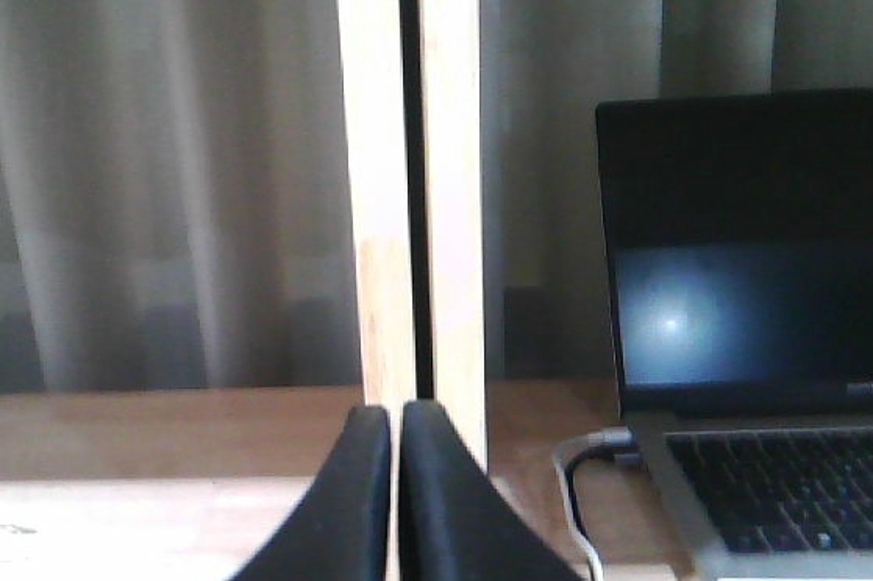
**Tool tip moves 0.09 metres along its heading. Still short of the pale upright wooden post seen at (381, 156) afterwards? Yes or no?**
yes

